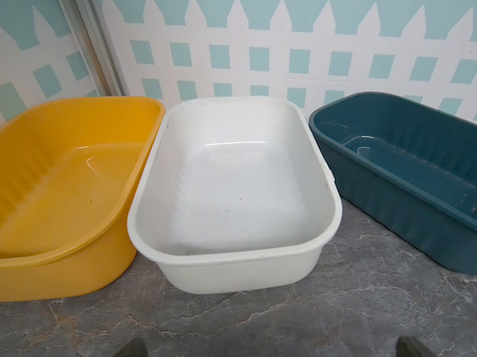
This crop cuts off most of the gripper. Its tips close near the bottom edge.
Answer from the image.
Is the white bin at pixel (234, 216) sitting left or right of the fingertips?
left

Let me know the depth of the white bin.
27.7 cm

